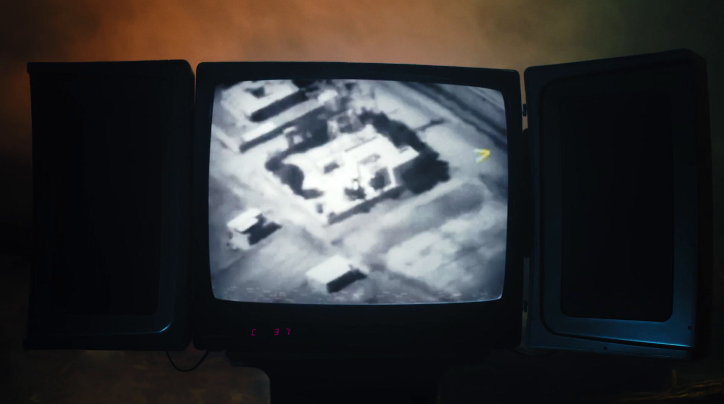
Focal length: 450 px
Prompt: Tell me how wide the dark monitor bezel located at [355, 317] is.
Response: The dark monitor bezel located at [355, 317]: about 48.1 cm.

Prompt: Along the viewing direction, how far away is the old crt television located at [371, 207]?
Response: I'd estimate 66.3 cm.

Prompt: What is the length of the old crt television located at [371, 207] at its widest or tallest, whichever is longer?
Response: 97.9 cm, roughly.

